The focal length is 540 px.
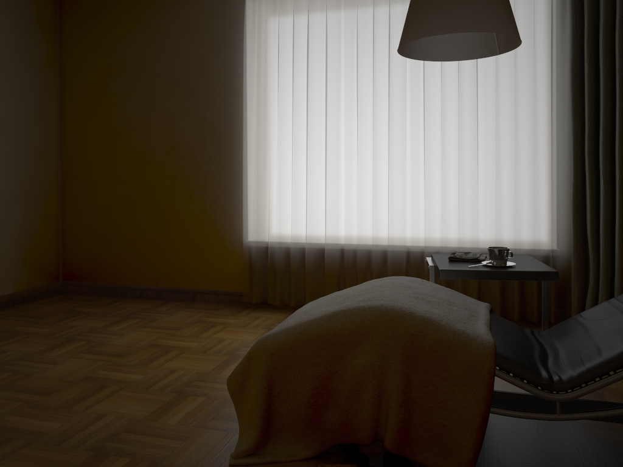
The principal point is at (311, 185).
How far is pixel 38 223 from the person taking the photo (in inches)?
166

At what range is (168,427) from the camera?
6.55ft

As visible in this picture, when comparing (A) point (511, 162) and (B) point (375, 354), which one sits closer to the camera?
(B) point (375, 354)

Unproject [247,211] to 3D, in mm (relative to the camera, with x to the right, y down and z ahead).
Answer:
(-456, 188, 3856)

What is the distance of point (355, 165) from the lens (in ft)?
11.9

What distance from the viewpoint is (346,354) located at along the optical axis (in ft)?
5.69

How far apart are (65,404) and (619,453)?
2.09m

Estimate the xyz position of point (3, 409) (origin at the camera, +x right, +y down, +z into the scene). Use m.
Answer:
(-1.24, 0.91, 2.17)

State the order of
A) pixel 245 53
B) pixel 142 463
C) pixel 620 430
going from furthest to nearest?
1. pixel 245 53
2. pixel 620 430
3. pixel 142 463

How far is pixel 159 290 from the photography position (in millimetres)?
4166

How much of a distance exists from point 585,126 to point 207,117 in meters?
2.54

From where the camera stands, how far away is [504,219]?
11.0ft

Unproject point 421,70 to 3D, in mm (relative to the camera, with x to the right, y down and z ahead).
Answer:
(717, -747, 3491)

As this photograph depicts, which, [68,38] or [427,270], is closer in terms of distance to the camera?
[427,270]

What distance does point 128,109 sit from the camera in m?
4.24

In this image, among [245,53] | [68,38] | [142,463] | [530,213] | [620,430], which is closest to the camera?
[142,463]

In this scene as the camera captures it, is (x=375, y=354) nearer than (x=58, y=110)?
Yes

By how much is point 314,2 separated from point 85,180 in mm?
2320

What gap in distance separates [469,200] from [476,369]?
6.25ft

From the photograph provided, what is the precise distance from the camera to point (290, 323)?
6.18 feet

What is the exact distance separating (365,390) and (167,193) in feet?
9.28

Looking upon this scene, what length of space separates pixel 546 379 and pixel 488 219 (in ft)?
6.15

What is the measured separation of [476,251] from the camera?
3.36m
